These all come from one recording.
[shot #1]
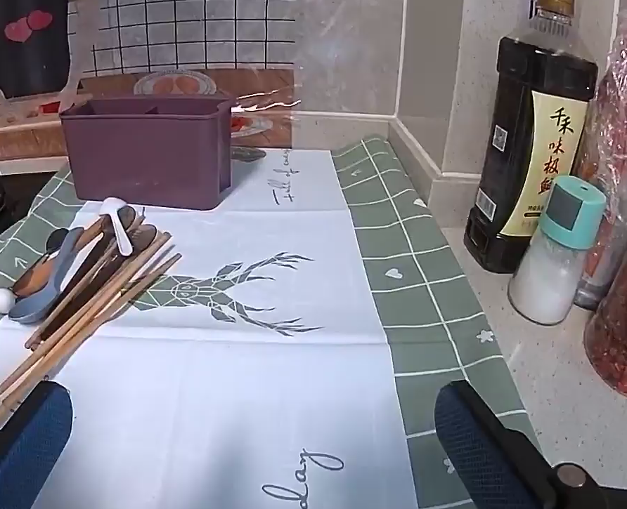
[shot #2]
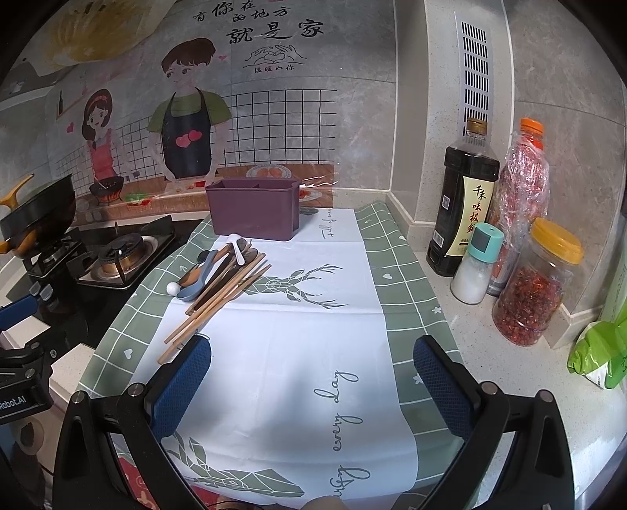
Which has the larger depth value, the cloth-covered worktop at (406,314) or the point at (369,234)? point at (369,234)
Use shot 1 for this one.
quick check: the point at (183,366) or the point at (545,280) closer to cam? point at (183,366)
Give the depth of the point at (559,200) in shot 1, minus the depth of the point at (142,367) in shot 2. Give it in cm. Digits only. 7.6
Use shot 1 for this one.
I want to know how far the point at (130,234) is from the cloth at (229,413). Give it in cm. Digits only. 22.6
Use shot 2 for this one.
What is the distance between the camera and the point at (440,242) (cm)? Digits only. 36.1
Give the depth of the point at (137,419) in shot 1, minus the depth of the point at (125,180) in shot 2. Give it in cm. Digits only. -34.5
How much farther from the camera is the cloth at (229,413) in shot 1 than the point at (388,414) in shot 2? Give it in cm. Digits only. 5.7
